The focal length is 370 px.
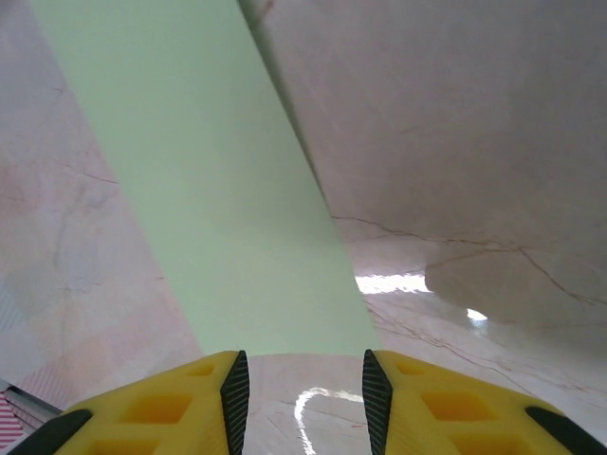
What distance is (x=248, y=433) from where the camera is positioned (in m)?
0.193

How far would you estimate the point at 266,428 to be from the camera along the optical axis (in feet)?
0.593

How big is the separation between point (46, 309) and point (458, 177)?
34.1 centimetres

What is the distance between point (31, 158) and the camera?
218 millimetres

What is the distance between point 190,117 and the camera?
131mm

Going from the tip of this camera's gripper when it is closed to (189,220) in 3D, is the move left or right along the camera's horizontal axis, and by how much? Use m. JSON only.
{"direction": "left", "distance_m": 0.047}

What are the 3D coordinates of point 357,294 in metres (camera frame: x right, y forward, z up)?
(0.019, 0.119, -0.021)

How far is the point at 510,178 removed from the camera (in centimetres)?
8.2

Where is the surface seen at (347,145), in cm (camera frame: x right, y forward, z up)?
(1.3, 10.2, 2.3)

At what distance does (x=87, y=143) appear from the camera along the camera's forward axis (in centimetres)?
17.7

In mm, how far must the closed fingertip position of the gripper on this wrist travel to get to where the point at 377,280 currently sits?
36

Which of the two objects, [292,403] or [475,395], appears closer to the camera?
[475,395]

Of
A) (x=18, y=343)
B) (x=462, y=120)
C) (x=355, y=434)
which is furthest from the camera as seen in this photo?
(x=18, y=343)

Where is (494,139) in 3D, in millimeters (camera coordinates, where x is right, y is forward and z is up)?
(43, 81, 20)

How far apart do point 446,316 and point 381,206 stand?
0.036m

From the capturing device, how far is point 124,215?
7.14 inches

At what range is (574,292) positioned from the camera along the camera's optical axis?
84mm

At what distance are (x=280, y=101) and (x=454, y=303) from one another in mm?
75

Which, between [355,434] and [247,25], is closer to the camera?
[247,25]

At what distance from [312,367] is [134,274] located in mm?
112

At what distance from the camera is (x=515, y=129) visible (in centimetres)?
7.9

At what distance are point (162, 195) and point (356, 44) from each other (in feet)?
0.339

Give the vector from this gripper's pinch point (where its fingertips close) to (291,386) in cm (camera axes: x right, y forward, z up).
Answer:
(-0.5, 6.4, -3.1)

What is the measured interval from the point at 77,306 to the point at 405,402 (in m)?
0.269

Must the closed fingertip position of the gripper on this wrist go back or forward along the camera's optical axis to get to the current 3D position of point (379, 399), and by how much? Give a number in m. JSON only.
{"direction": "back", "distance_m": 0.017}

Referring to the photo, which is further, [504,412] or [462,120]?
[462,120]

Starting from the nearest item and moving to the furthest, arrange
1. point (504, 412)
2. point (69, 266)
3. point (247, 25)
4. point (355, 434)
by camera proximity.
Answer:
point (504, 412) → point (247, 25) → point (355, 434) → point (69, 266)
